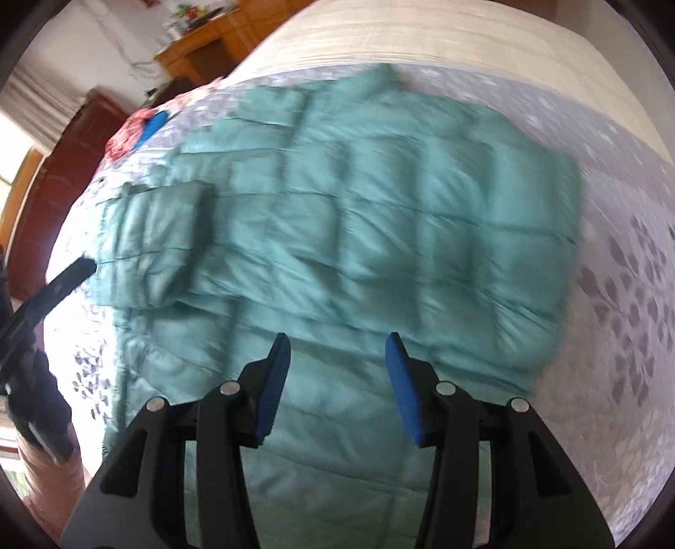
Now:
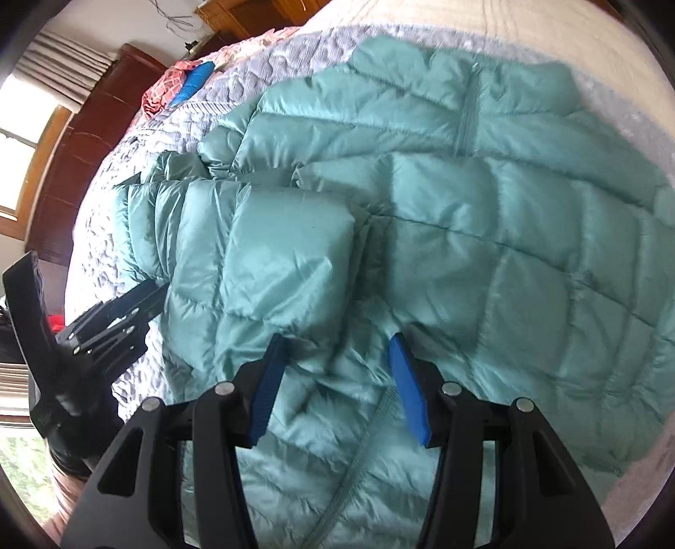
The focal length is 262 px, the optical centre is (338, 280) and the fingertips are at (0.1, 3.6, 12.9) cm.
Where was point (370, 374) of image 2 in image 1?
[218, 288]
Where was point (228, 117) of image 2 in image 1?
[163, 158]
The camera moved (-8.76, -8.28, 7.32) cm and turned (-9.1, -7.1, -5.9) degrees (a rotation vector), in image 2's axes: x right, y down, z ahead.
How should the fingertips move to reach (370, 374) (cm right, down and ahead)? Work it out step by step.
Same point in image 1: (218, 288)
Lens distortion: small
With the camera's turn undone = (218, 288) rotated by (9.1, 7.1, 5.9) degrees = (256, 236)
Disparity in y = 236 - 374 = -138 px
Pixels from centre = 236 - 280 = -44 px
Depth = (focal length * move down - pixels from centre * move ahead) / disparity = (262 * (-8.28) - (-44) * 7.32) / (-138) = (-2169.36 - (-322.08)) / (-138) = -1847.28 / (-138) = 13.4 cm
Right of the camera ≈ 1.7 cm
Down from the camera ≈ 5.1 cm
From the fingertips = (right, down, depth) - fingertips = (1.7, 5.1, 13.4) - (0.1, 3.6, 12.9) = (1.6, 1.5, 0.5) cm
Between the fingers? maybe
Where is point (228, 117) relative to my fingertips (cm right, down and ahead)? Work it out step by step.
Same point in image 1: (163, 158)
Lens distortion: too large to triangulate
Depth by eye ≈ 20.7 cm
Right of the camera ≈ -11.0 cm
Down from the camera ≈ -16.3 cm
From the fingertips = (right, down, depth) - fingertips = (-11.0, -16.3, 20.7) - (0.1, 3.6, 12.9) = (-11.1, -19.9, 7.8) cm
Between the fingers? no
